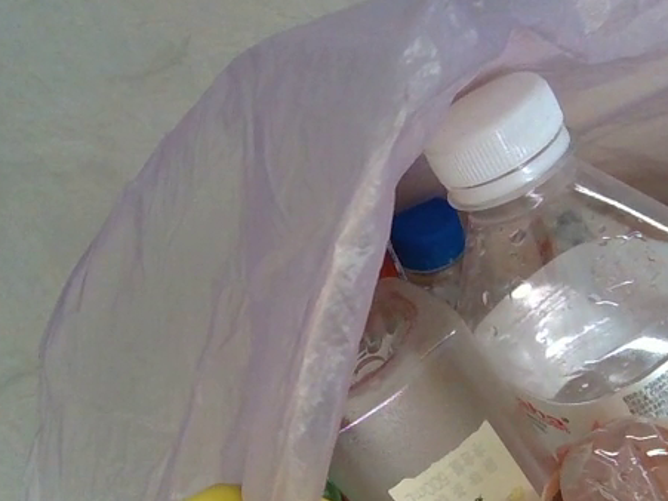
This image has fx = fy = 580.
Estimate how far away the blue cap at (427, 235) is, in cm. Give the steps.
Actual span ≈ 2.0 cm
Edge pixels: (416, 205), (440, 269)
Span in pixels = √((440 - 416)² + (269 - 205)²) = 68 px
Distance = focal length · actual span / span in pixels = 580 · 2.0 / 68 = 17.1 cm
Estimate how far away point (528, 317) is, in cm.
15.5
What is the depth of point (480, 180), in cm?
14.1
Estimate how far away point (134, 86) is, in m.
0.405
